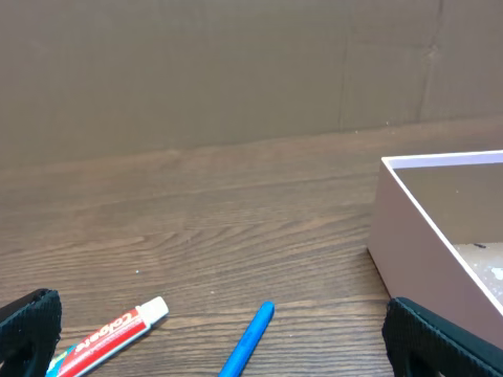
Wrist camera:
A crop window is centered on the toothpaste tube. To re-center it on the slim blue plastic handle, which way should it slide, right or left?

right

Reading across the image the way English is read, which one comes later, the toothpaste tube or the slim blue plastic handle?

the slim blue plastic handle

